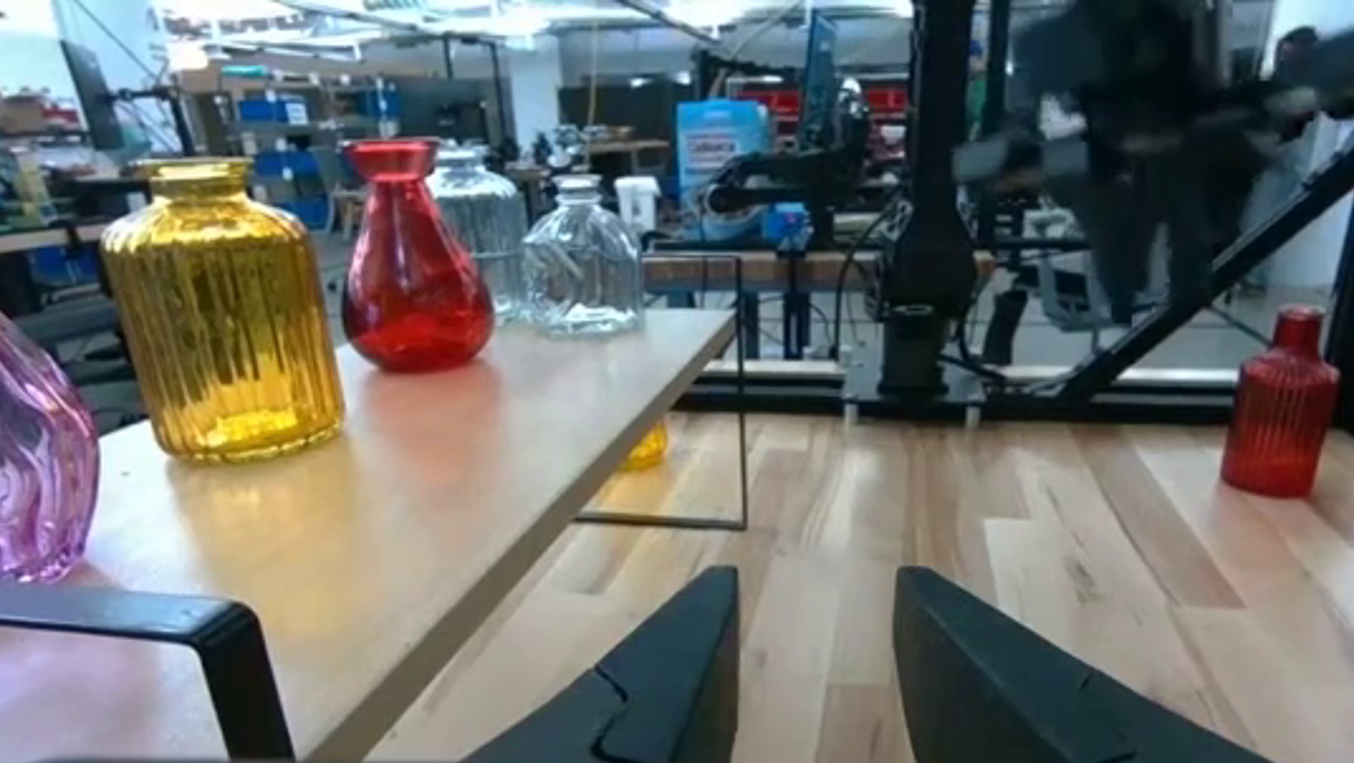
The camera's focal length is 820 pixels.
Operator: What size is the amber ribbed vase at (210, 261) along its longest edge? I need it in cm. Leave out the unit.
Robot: 9.5
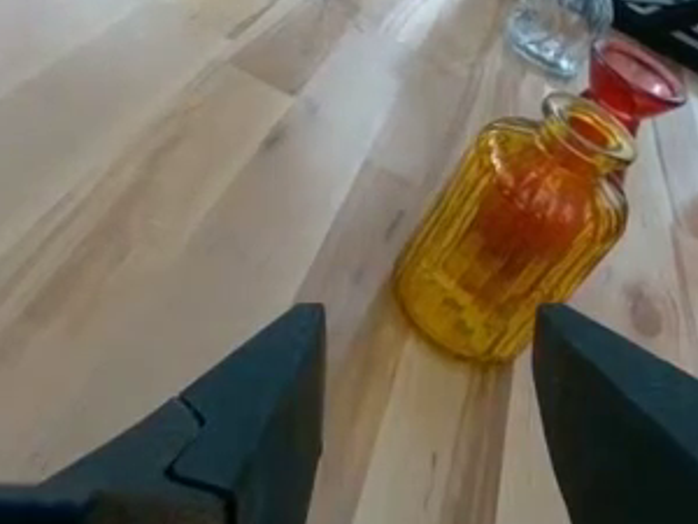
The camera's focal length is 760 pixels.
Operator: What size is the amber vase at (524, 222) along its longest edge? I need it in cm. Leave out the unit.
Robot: 10.2
